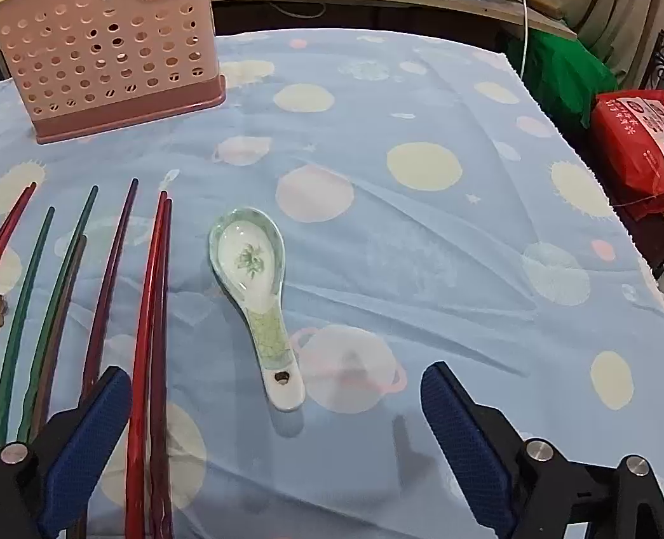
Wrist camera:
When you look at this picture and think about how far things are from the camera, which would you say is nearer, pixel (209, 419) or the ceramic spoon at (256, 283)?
Pixel (209, 419).
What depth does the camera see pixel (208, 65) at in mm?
Approx. 277 millimeters.
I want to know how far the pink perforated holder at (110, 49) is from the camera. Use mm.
Approx. 232 millimeters.
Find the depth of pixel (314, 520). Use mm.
Approx. 128 millimeters.
